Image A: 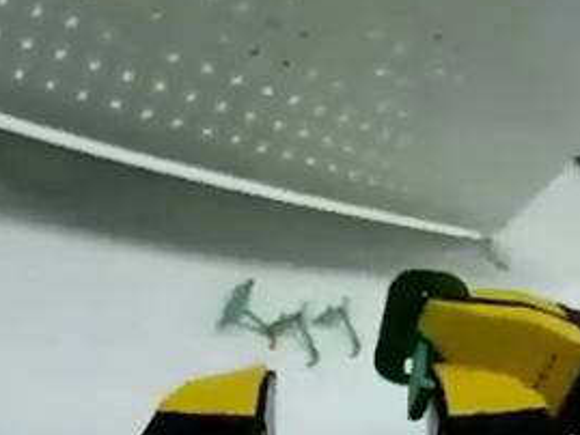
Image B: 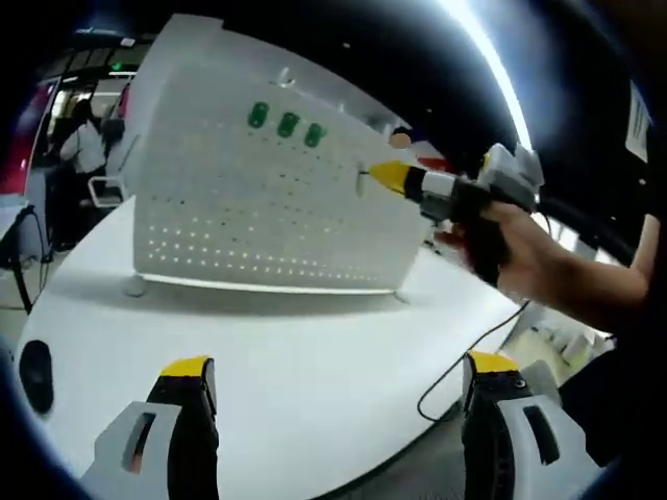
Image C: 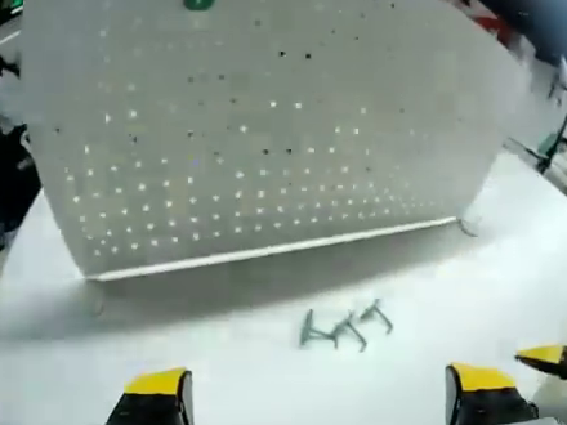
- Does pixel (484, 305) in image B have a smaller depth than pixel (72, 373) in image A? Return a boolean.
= false
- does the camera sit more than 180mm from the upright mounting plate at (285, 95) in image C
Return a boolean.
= true
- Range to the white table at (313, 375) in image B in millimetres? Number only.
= 286
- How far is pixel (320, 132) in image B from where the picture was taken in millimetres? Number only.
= 347
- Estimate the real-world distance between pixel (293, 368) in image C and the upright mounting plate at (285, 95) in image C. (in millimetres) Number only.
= 271
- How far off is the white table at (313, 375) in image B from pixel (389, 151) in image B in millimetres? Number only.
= 451
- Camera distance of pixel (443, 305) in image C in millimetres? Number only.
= 329
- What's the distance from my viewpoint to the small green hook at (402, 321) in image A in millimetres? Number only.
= 135
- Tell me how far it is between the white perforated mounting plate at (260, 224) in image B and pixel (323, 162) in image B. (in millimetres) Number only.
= 159
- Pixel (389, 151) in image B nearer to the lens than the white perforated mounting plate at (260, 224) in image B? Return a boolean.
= false
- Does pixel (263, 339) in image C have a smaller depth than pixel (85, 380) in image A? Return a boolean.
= false
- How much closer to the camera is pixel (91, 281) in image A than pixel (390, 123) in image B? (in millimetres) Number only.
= 2492
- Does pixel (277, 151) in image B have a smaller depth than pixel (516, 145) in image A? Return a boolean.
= true
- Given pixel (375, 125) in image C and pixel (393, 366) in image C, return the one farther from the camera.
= pixel (375, 125) in image C
